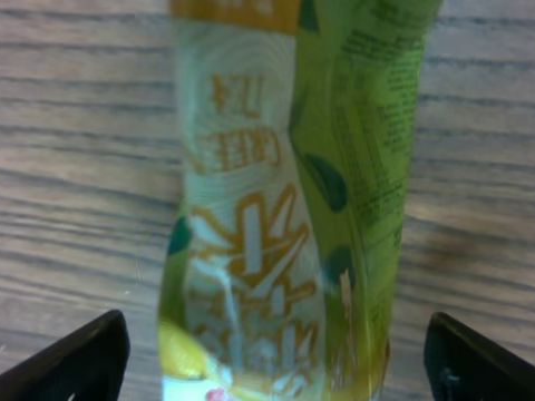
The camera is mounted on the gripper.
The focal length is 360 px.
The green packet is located 2.1 inches from the end effector's fingertips.
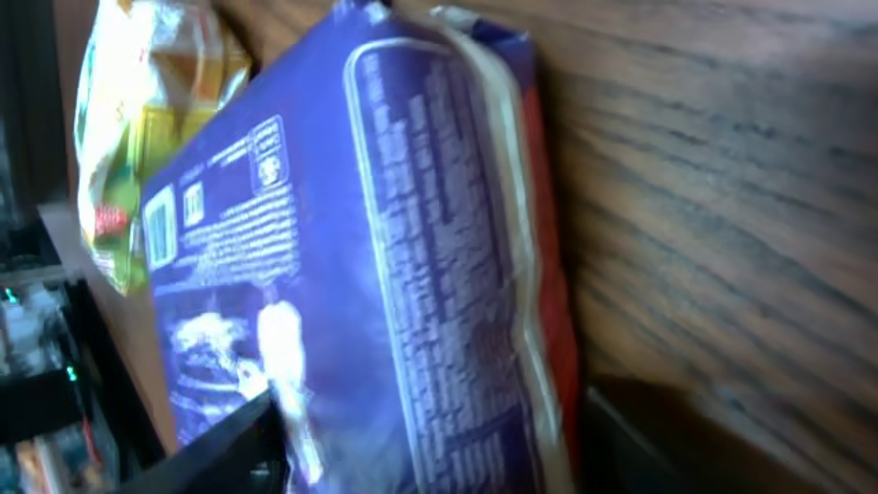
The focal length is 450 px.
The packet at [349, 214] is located 2.0 inches from the end effector's fingertips.
